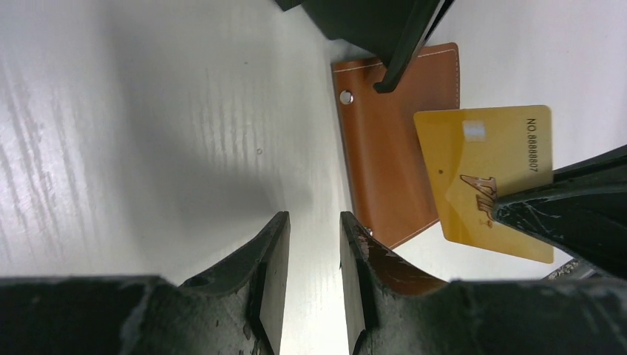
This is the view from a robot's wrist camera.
Prompt: Report the 3D vector pointing from the gripper's fingertips to the wallet. Axes: x right, y down, z forward. Units: mm.
Response: [39, -19, 21]

Prompt: Position of the orange-tan credit card w.r.t. the fingertips, camera axes x right, y down, z forward, in mm.
Response: [73, -33, -15]

